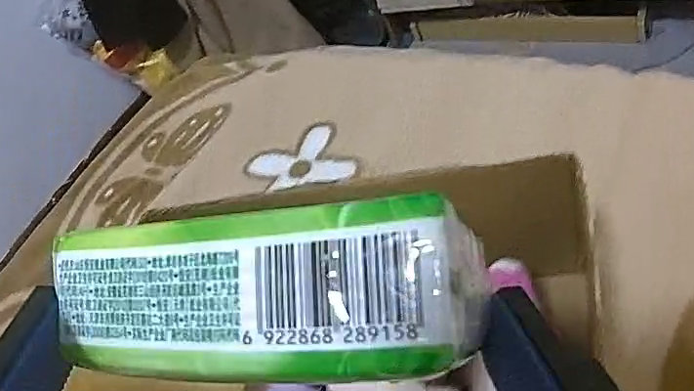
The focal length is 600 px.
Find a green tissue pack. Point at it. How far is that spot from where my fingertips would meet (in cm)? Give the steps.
Where the fingertips would meet: pixel (284, 299), depth ≈ 12.9 cm
Green tissue pack: pixel (370, 288), depth ≈ 8.4 cm
Ahead = object depth - fingertip depth = 8.4 - 12.9 = -4.5 cm
Right of the fingertips ≈ 1.2 cm
Down from the fingertips ≈ -1.4 cm
Distance = √(ahead² + right² + down²) = √((-4.5)² + 1.2² + (-1.4)²) = 4.9 cm
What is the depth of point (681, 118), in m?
0.35
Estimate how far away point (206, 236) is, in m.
0.10
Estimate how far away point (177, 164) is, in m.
0.60
